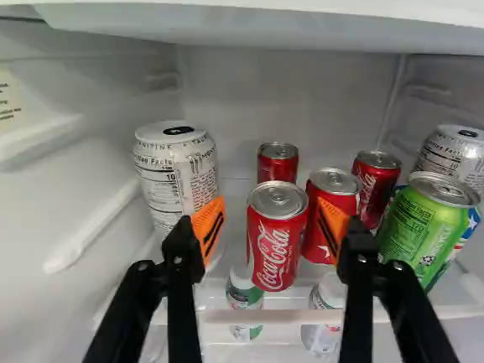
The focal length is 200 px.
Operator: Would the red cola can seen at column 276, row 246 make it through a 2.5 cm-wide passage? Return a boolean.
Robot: False
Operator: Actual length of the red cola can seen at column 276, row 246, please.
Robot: About 11.0 cm.
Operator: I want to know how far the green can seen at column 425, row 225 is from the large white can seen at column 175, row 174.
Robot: About 20.3 cm.
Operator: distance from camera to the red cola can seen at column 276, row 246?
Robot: About 17.1 cm.
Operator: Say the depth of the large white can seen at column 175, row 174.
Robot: About 15.3 cm.
